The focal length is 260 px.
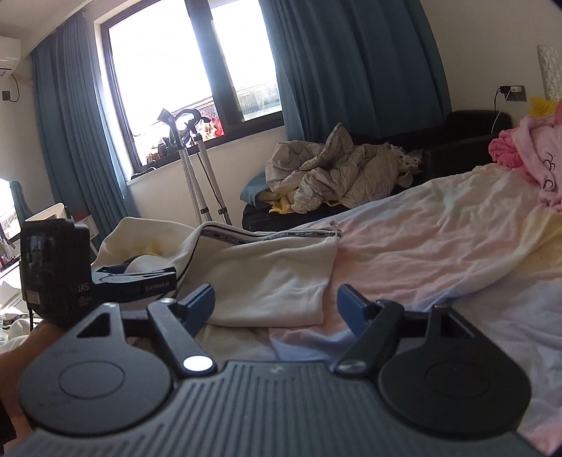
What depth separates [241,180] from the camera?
168.2 centimetres

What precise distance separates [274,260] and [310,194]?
2.473ft

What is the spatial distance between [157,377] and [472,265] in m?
0.417

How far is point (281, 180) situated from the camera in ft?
4.252

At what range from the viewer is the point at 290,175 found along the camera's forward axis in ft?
4.093

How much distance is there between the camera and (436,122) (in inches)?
60.79

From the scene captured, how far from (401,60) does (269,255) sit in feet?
5.740

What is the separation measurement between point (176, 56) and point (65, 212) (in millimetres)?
1337

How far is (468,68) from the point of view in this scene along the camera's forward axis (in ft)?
3.636

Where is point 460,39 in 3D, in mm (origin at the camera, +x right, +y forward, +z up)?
(1195, 1034, 1209)

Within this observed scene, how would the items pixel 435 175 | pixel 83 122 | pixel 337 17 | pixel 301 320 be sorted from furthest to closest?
pixel 83 122 > pixel 337 17 > pixel 435 175 > pixel 301 320

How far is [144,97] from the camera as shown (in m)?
1.658

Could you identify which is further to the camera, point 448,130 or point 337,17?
point 448,130

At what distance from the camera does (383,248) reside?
0.432 meters

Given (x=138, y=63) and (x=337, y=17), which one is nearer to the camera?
(x=337, y=17)

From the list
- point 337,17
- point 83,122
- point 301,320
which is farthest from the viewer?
point 83,122

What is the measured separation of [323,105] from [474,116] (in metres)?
0.988

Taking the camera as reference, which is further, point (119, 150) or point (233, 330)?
point (119, 150)

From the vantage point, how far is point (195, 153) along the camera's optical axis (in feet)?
5.392

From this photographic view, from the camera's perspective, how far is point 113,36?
4.694ft

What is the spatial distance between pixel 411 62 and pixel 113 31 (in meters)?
2.363

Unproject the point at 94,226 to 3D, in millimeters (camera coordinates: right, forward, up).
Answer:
(-1326, 1595, -2)

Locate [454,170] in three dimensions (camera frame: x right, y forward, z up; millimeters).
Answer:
(781, 932, 242)
